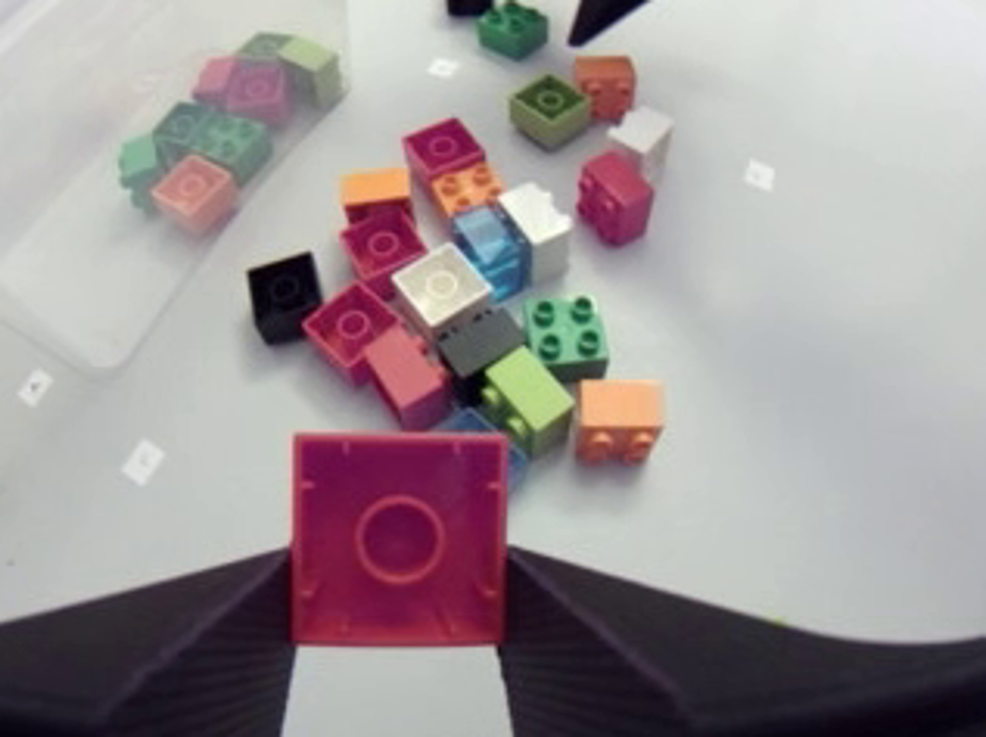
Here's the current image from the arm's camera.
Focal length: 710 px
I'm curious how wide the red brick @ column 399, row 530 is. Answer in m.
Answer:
It measures about 0.032 metres.
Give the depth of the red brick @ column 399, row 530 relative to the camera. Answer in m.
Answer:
It's about 0.104 metres away.
